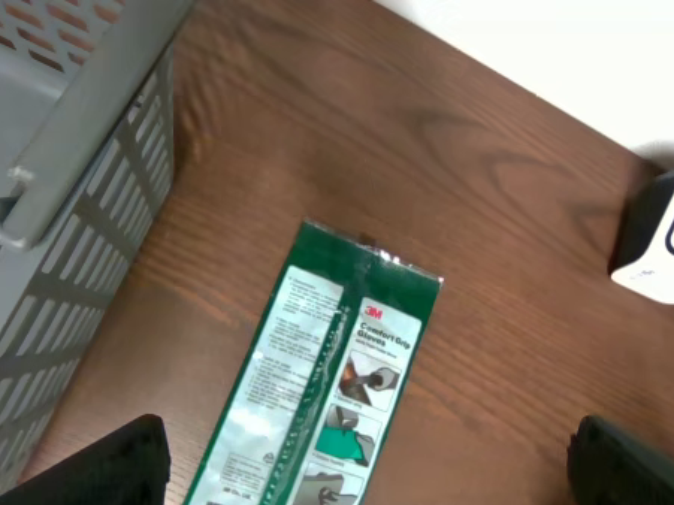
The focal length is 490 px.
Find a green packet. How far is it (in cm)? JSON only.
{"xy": [299, 435], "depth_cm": 39.5}
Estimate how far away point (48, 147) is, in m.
0.14
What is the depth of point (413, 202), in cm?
46.8
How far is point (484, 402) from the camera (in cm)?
45.5
